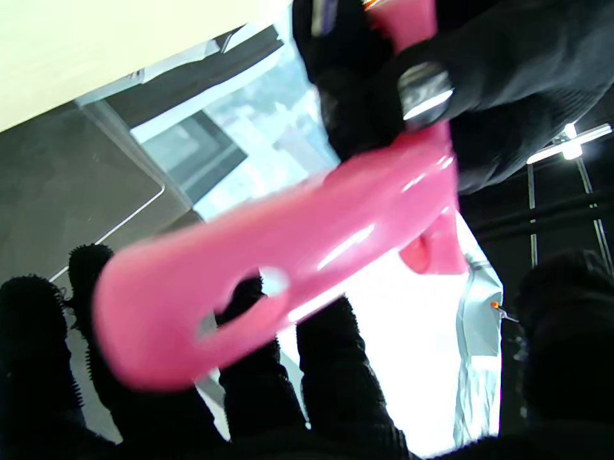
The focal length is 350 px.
Q1. Given 0.32 m, is the surface at (93, 124) nearer the camera than that? True or false?
A1. false

Q2. quick q: the surface at (367, 133) under 0.05 m from the cam? True or false?
A2. false

Q3. The surface at (219, 61) vs the surface at (135, 93), which is nearer the lens? Reply in plain English.
A3. That would be the surface at (135, 93).

Q4. whats closer to the camera the surface at (119, 230) or the surface at (394, 270)
Reply in plain English.
A4. The surface at (119, 230) is nearer.

Q5. Between the surface at (219, 61) and the surface at (119, 230), what's the distance? Reply in plain English.
A5. Straight line: 0.454 m.

Q6. Give me the direct distance from the surface at (2, 430) to the surface at (93, 124). Reply in plain English.
A6. Approximately 0.516 m.

Q7. Tell me the distance from the viewpoint to the surface at (2, 430). Reply in plain English.
A7. About 0.076 m.

